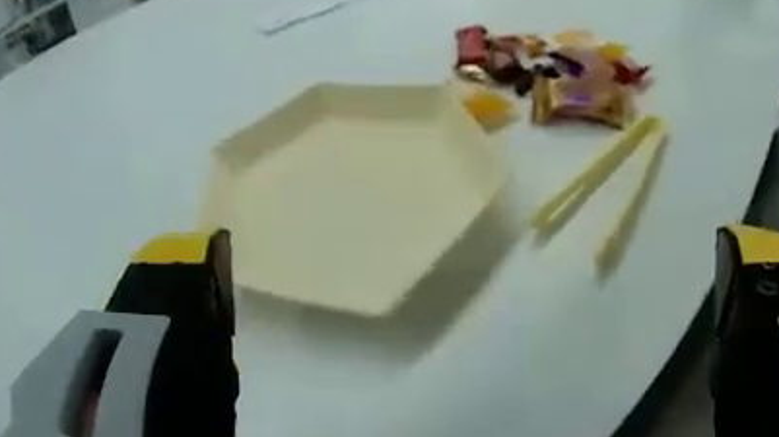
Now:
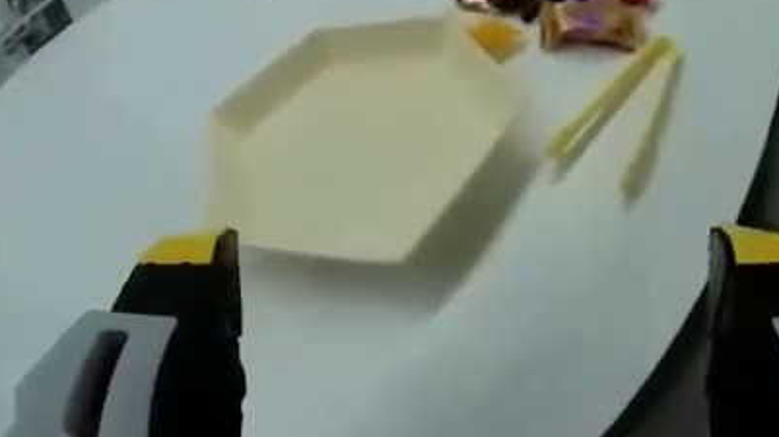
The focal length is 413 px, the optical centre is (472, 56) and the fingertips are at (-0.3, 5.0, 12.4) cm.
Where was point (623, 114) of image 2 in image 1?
[605, 190]
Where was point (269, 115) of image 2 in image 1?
[265, 158]
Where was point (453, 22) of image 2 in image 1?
[449, 90]
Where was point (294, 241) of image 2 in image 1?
[284, 286]
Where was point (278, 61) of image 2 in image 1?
[279, 109]
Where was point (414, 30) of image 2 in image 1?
[411, 95]
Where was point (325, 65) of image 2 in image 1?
[323, 118]
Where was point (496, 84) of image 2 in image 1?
[485, 155]
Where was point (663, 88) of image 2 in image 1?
[647, 166]
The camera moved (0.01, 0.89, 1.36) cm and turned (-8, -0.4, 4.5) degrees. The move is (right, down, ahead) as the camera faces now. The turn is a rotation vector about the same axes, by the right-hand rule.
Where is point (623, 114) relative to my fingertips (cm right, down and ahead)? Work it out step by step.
In image 1: (605, 190)
Lens distortion: too large to triangulate
Estimated depth: about 25.3 cm
Right of the camera: about 9.8 cm
Down from the camera: about 3.7 cm
From the fingertips = (right, down, depth) - fingertips = (9.8, 3.7, 25.3) - (-0.3, 5.0, 12.4) = (10.1, -1.3, 12.9) cm
Between the fingers? no
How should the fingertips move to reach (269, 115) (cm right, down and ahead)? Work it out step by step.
In image 1: (265, 158)
Lens distortion: too large to triangulate
Estimated depth: about 28.7 cm
Right of the camera: about -15.6 cm
Down from the camera: about 4.5 cm
From the fingertips = (right, down, depth) - fingertips = (-15.6, 4.5, 28.7) - (-0.3, 5.0, 12.4) = (-15.3, -0.5, 16.3) cm
Between the fingers? no
